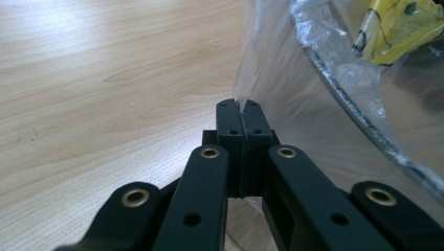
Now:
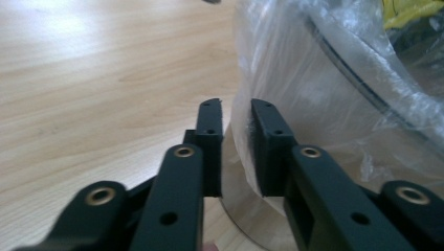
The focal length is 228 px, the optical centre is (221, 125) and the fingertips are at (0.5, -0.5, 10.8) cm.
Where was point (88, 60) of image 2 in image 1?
[70, 59]
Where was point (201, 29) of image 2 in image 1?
[191, 24]
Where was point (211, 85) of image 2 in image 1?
[200, 83]
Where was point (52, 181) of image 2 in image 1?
[31, 191]
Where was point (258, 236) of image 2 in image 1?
[244, 243]
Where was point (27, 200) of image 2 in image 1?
[4, 213]
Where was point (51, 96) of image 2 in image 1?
[30, 100]
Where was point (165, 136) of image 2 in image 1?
[152, 139]
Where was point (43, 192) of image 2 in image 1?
[21, 204]
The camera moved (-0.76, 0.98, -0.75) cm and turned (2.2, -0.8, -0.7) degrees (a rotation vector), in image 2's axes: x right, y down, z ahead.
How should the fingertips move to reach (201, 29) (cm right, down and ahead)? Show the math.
Same point in image 1: (191, 24)
Lens distortion: small
Without the rotation = (191, 24) rotated by (-2.2, 0.8, 0.7) degrees = (196, 34)
Shift in x = 196 - 201 = -5 px, too small to triangulate
Depth by eye: about 33.6 cm
Right of the camera = (x - centre x) * depth / focal length = (201 - 221) * 33.6 / 228 = -2.9 cm
Down from the camera = (y - centre y) * depth / focal length = (29 - 125) * 33.6 / 228 = -14.1 cm
Offset = (right, down, depth) - fingertips = (-2.9, -14.1, 33.6) - (0.5, -0.5, 10.8) = (-3.4, -13.6, 22.8) cm
Would closing now pinch that exact spot? no
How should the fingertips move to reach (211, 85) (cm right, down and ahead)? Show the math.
Same point in image 1: (200, 83)
Lens distortion: small
Without the rotation = (200, 83) rotated by (-2.2, 0.8, 0.7) degrees = (204, 92)
Shift in x = 204 - 211 = -7 px, too small to triangulate
Depth by eye: about 27.6 cm
Right of the camera = (x - centre x) * depth / focal length = (211 - 221) * 27.6 / 228 = -1.2 cm
Down from the camera = (y - centre y) * depth / focal length = (85 - 125) * 27.6 / 228 = -4.8 cm
Offset = (right, down, depth) - fingertips = (-1.2, -4.8, 27.6) - (0.5, -0.5, 10.8) = (-1.7, -4.3, 16.8) cm
Would closing now pinch that exact spot? no
